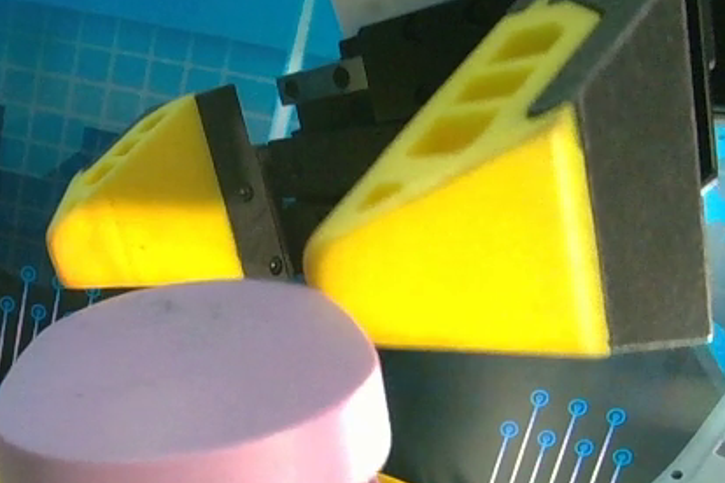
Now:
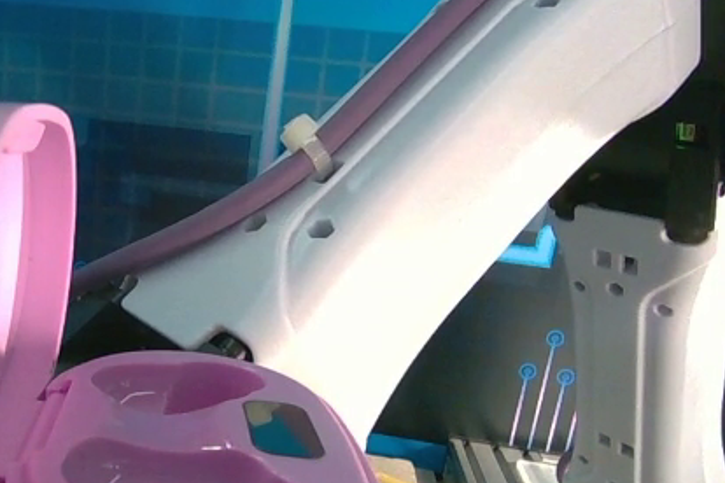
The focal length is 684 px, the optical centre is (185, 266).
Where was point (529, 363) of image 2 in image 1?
[511, 420]
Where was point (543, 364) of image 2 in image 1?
[525, 424]
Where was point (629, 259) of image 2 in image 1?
hidden
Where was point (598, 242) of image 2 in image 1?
hidden
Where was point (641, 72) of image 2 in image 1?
out of view
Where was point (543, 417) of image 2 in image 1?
[520, 478]
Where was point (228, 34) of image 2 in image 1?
[239, 56]
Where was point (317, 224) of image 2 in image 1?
moved
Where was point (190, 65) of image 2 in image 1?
[196, 83]
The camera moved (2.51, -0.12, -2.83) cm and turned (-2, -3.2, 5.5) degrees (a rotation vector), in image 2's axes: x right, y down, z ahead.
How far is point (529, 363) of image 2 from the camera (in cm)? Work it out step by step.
Same point in image 1: (511, 420)
Lens distortion: small
With the camera's turn undone = (511, 420) rotated by (2, 3.2, -5.5) degrees = (569, 365)
Disparity in x = 569 - 529 = 40 px
Pixels from centre = 569 - 185 = 384 px
Depth = (focal length * move right - pixels from centre * move ahead) / disparity = (684 * 2.51 - 384 * (-2.83)) / 40 = (1716.84 - (-1086.72)) / 40 = 2803.56 / 40 = 70.1 cm
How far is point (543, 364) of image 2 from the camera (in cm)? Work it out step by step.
Same point in image 1: (525, 424)
Lens distortion: small
With the camera's turn undone = (525, 424) rotated by (2, 3.2, -5.5) degrees = (584, 368)
Disparity in x = 584 - 543 = 41 px
Pixels from centre = 584 - 185 = 399 px
Depth = (focal length * move right - pixels from centre * move ahead) / disparity = (684 * 2.51 - 399 * (-2.83)) / 41 = (1716.84 - (-1129.17)) / 41 = 2846.01 / 41 = 69.4 cm
